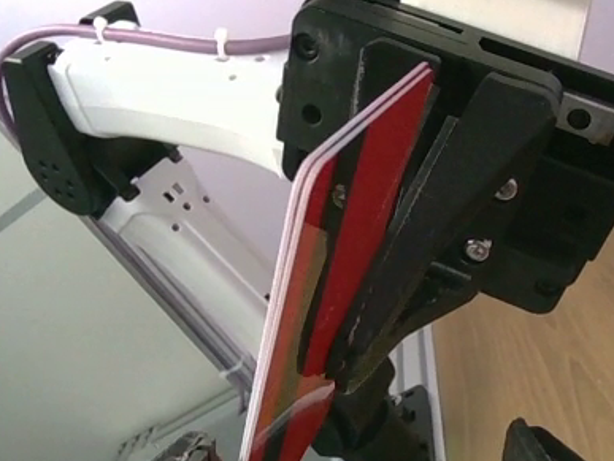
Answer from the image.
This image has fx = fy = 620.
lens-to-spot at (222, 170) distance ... 32 in
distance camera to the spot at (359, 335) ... 4 in
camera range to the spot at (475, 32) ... 6 in
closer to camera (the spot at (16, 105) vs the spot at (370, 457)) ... The spot at (16, 105)
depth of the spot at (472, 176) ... 5 in
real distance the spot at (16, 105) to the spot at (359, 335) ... 15 in
